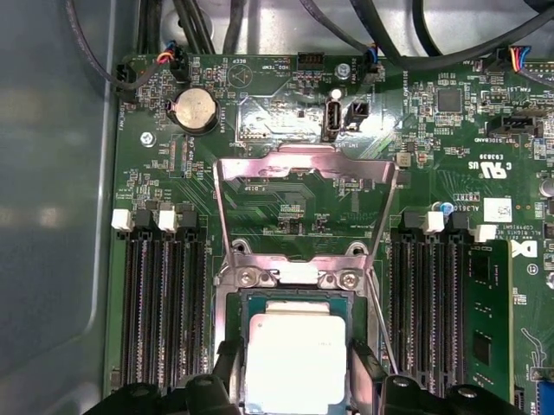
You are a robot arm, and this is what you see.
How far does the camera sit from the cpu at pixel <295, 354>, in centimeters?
Roughly 14.9 cm
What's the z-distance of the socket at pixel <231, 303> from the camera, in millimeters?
Roughly 160 mm
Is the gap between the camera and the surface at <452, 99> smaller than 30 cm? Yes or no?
Yes
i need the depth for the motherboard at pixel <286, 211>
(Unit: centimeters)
Roughly 16.4 cm
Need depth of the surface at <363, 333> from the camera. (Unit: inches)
Roughly 6.2 in
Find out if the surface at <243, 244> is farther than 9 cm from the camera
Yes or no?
Yes
